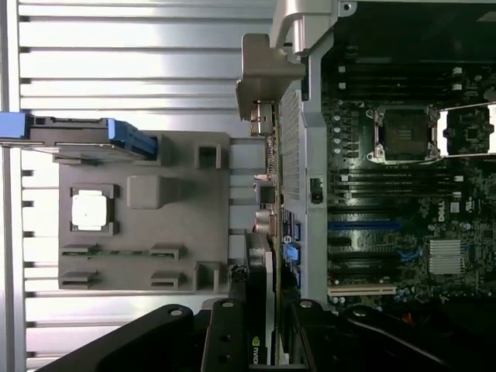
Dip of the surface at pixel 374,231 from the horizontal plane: 8 degrees
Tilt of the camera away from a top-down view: 1 degree
